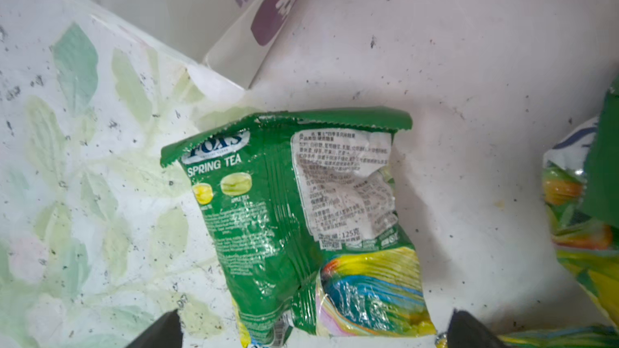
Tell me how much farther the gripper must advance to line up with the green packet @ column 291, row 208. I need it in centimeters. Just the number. 5
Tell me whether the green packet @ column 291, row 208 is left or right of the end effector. left
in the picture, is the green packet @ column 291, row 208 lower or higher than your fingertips higher
